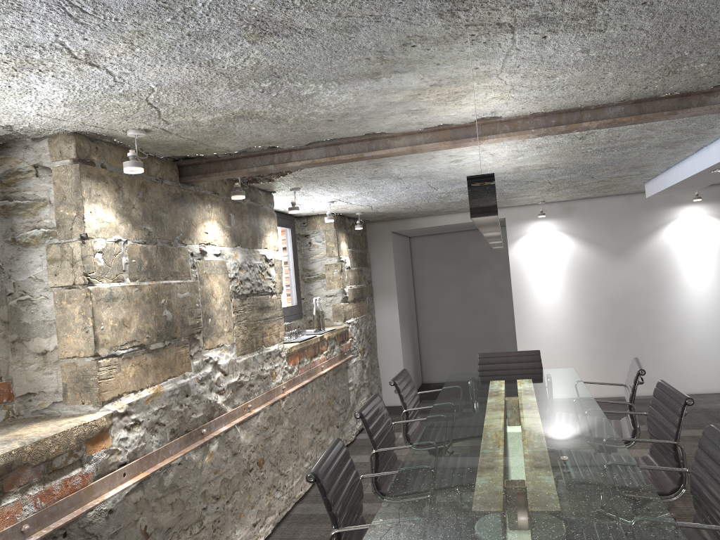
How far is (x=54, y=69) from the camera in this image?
1.74 metres

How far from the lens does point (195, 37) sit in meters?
1.61

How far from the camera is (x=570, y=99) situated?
2.55m

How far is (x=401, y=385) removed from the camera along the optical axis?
4.06 meters

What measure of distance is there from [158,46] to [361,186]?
2854 mm

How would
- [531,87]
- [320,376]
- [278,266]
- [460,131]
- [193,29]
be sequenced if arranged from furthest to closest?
[320,376]
[278,266]
[460,131]
[531,87]
[193,29]

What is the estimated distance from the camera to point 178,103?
7.03 feet

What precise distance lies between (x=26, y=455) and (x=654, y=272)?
20.4 feet

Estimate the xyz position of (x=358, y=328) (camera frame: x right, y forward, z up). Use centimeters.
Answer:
(-2, 641, -60)

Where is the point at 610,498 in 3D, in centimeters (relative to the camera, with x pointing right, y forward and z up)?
(82, 203, -75)

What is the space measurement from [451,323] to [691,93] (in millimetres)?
6001

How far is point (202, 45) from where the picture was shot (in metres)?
1.66

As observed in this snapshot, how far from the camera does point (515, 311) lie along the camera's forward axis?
690cm

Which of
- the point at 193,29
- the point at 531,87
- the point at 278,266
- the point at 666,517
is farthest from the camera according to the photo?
the point at 278,266

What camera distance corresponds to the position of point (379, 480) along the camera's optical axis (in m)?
3.10

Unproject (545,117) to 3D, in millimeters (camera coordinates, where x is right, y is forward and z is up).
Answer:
(821, 2753, 675)

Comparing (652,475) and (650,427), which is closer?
(652,475)

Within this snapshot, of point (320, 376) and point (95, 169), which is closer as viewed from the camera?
point (95, 169)

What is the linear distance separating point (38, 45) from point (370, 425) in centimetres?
226

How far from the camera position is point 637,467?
91.0 inches

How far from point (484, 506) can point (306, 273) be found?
4.14 metres

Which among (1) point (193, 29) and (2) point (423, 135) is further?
(2) point (423, 135)

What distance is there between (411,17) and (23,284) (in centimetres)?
180
